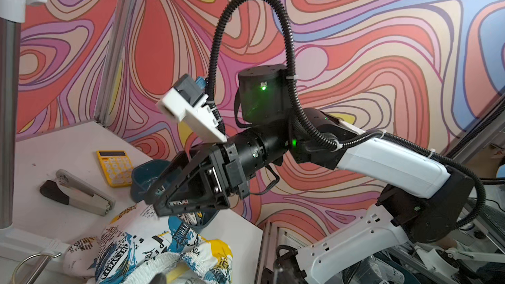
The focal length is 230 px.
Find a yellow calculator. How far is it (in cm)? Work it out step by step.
Position in the image: (115, 160)
Opposite edges: (103, 171), (130, 162)
Size in pixels = √((130 − 103)² + (171 − 162)²) = 28 px
Real size ≈ 8.4 cm
Distance = focal length × real size / size in pixels = 230 × 8.4 / 28 = 69.0 cm
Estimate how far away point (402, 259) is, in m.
1.05
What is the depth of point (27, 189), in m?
0.50
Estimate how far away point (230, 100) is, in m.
0.72
